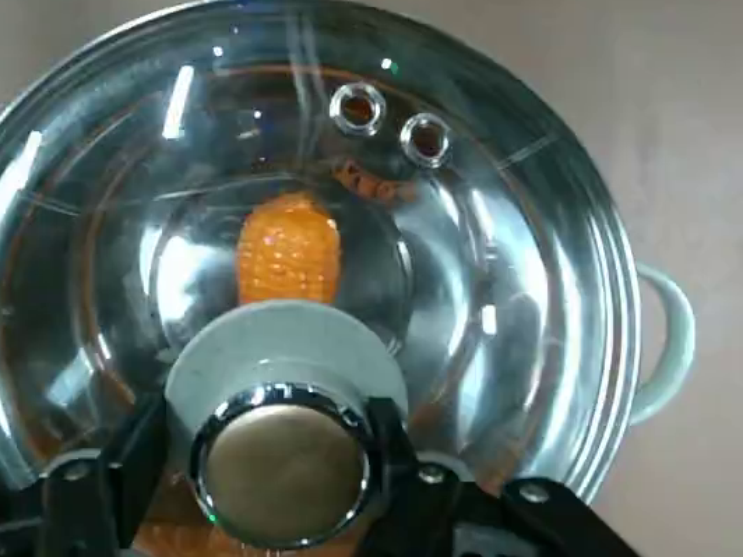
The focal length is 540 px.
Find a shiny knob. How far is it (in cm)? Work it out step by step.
Position in the image: (285, 461)
Edges: (193, 466), (369, 466)
Apparent size = 369 - 193 = 176 px
True size ≈ 4.2 cm
Depth = focal length * true size / apparent size = 540 * 4.2 / 176 = 12.9 cm
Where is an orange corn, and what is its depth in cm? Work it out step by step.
Position in the image: (288, 249)
Edges: (236, 247), (341, 247)
Apparent size = 341 - 236 = 105 px
True size ≈ 4.1 cm
Depth = focal length * true size / apparent size = 540 * 4.1 / 105 = 21.1 cm
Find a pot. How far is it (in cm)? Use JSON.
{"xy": [671, 328], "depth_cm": 20.8}
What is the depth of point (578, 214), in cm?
18.8
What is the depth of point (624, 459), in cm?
34.5
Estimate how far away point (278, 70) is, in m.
0.189
